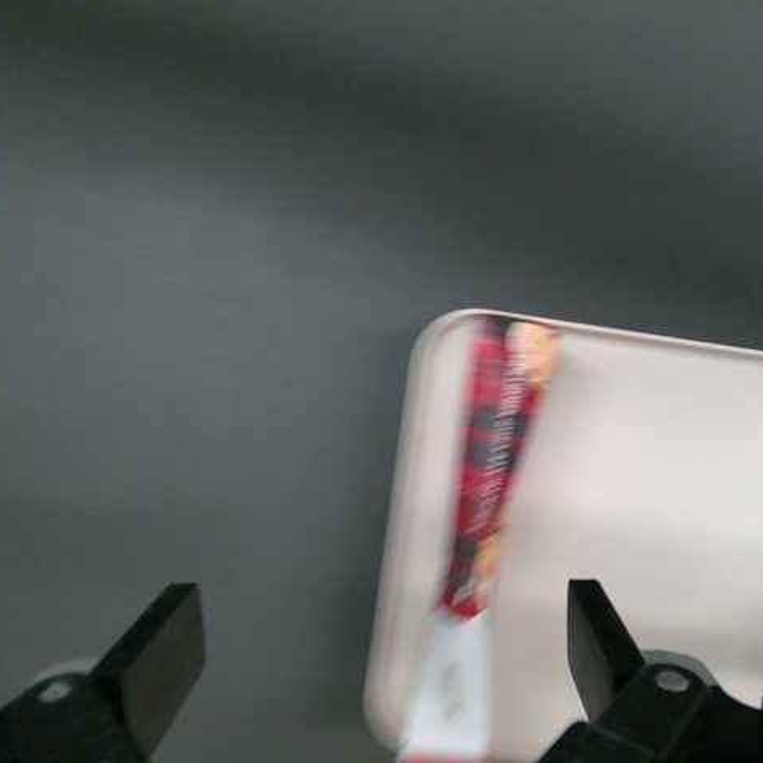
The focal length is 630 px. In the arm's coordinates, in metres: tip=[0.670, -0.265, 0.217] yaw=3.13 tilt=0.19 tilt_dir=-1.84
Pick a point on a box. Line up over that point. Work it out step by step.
Box: at (495, 456)
Going straight down, the gripper lands at: (387, 479)
Gap right in the picture ≈ 0.057 m
Gap up in the picture ≈ 0.017 m
Picture right, in the arm's axes = (cos(yaw), sin(yaw)) = (cos(3.13), sin(3.13)) = (-1.000, 0.012)
Picture up, in the arm's axes = (-sin(yaw), cos(yaw)) = (-0.012, -1.000)
Move = gap right * picture right + gap up * picture up = 0.057 * (-1.000, 0.012) + 0.017 * (-0.012, -1.000) = (-0.057, -0.016) m
Target = tip + move = (0.670, -0.265) + (-0.057, -0.016) = (0.613, -0.281) m
Distance to move = sqrt((-0.057)^2 + (-0.016)^2) = 0.059 m
Lined up before moving (within 0.02 m)? 0.059 >= 0.02, so no
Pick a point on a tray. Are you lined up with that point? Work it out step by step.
Tray: at (713, 522)
Going straight down, the gripper lands at: (387, 479)
Gap right in the picture ≈ 0.198 m
Gap up in the picture ≈ -0.032 m
Picture right, in the arm's axes = (cos(yaw), sin(yaw)) = (cos(3.13), sin(3.13)) = (-1.000, 0.012)
Picture up, in the arm's axes = (-sin(yaw), cos(yaw)) = (-0.012, -1.000)
Move = gap right * picture right + gap up * picture up = 0.198 * (-1.000, 0.012) + (-0.032) * (-0.012, -1.000) = (-0.198, 0.034) m
Target = tip + move = (0.670, -0.265) + (-0.198, 0.034) = (0.472, -0.231) m
Distance to move = sqrt((-0.198)^2 + 0.034^2) = 0.201 m
Lined up (within 0.02 m)? 0.201 >= 0.02, so no
